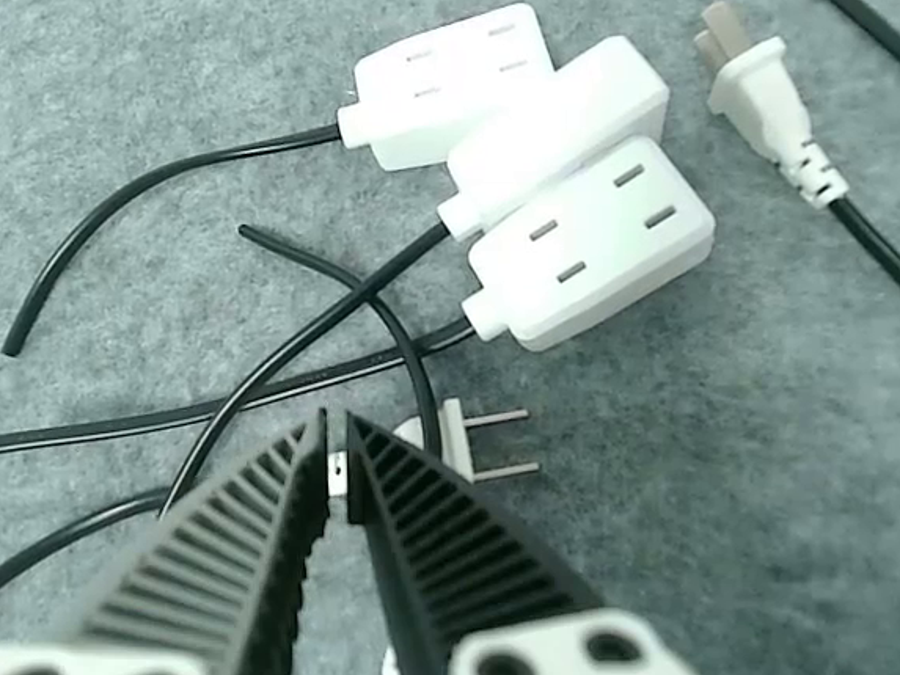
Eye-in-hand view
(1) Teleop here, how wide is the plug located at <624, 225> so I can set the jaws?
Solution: 28 mm.
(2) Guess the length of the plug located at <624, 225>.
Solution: 49 mm.
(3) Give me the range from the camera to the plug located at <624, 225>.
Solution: 137 mm.
